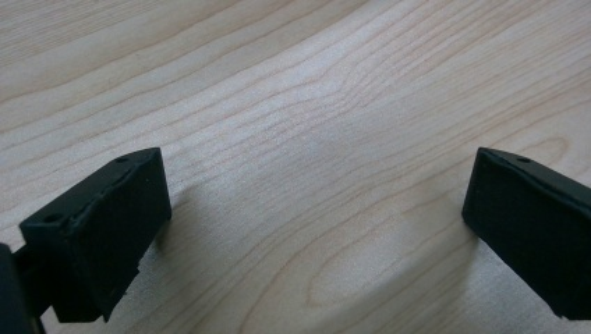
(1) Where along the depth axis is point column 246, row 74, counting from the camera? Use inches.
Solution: 4.6in
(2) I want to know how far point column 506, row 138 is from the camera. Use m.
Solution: 0.108m
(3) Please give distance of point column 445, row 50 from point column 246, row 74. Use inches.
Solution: 3.2in
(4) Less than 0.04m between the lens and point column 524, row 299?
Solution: nope
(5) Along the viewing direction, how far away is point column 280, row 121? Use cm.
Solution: 10.9cm
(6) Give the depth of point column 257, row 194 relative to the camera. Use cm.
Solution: 10.0cm
